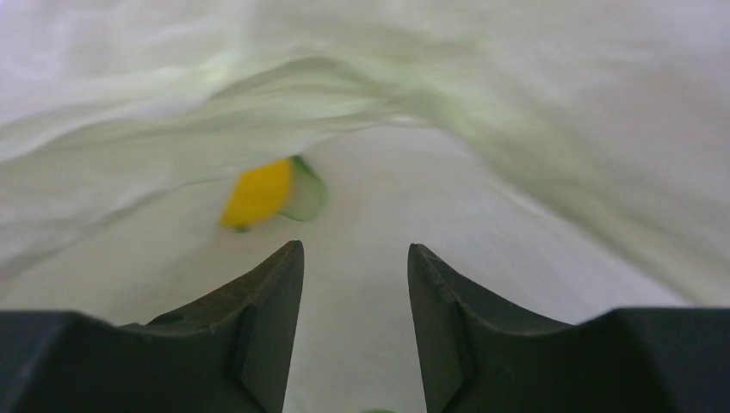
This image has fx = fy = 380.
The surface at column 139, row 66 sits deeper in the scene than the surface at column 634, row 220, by 0.038 metres.
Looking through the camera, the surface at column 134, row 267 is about 0.219 metres away.
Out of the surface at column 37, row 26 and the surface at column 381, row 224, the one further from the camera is the surface at column 37, row 26.
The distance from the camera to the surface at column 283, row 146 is 0.220 metres.
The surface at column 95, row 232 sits 0.223 metres from the camera.
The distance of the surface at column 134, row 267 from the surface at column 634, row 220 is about 0.282 metres.
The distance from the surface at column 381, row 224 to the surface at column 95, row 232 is 0.173 metres.
